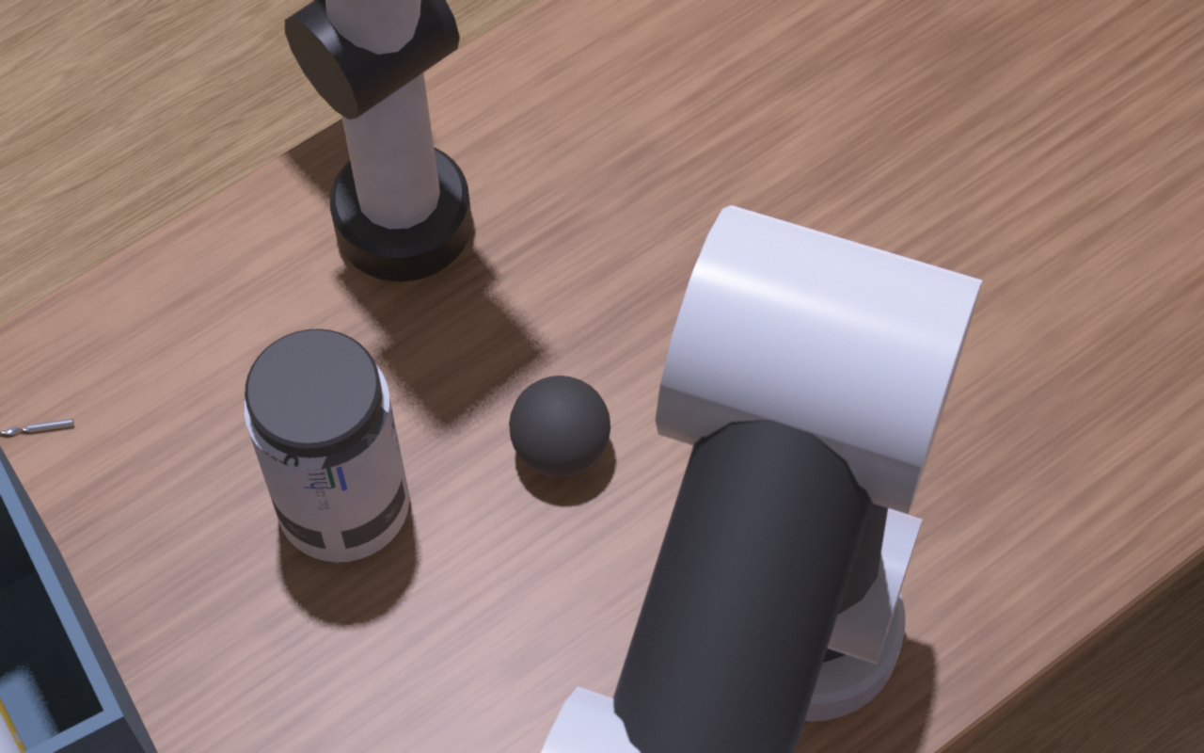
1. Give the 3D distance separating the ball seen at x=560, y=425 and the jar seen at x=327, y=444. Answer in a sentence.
As the crow flies, the ball seen at x=560, y=425 to the jar seen at x=327, y=444 is 0.15 m.
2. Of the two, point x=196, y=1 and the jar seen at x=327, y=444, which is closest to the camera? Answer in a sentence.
Between point x=196, y=1 and the jar seen at x=327, y=444, the one more in the foreground is the jar seen at x=327, y=444.
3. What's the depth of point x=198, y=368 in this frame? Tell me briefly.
From the lens, point x=198, y=368 is about 1.26 m away.
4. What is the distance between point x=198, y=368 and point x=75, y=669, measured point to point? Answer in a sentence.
In the real scene, point x=198, y=368 and point x=75, y=669 are separated by 0.19 m, point to point.
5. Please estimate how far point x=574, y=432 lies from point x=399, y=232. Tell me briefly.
Between point x=574, y=432 and point x=399, y=232, the distance is 0.17 m.
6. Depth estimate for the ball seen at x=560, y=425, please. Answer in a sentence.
Along the camera's viewing axis, the ball seen at x=560, y=425 is 1.18 m out.
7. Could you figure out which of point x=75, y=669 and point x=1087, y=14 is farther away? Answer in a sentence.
Given point x=75, y=669 and point x=1087, y=14, the farther one from the lens is point x=1087, y=14.
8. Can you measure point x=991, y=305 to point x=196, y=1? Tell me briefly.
distance from point x=991, y=305 to point x=196, y=1 is roughly 1.26 m
